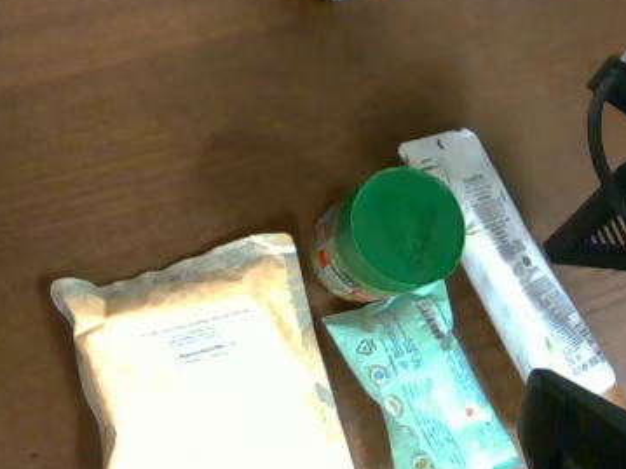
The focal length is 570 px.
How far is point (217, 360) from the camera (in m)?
0.327
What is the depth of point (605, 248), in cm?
32.9
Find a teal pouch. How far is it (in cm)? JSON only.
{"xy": [454, 450], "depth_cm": 32.1}
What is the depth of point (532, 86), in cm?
44.0
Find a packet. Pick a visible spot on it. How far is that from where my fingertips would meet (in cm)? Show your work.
Where the fingertips would meet: pixel (237, 405), depth ≈ 9.5 cm
Packet: pixel (201, 363), depth ≈ 32.5 cm
Ahead = object depth − fingertip depth = 32.5 − 9.5 = 23.0 cm
Right of the fingertips ≈ -2.3 cm
Down from the fingertips ≈ 5.7 cm
Straight-line distance = √(ahead² + right² + down²) = √(23.0² + (-2.3)² + 5.7²) = 23.8 cm
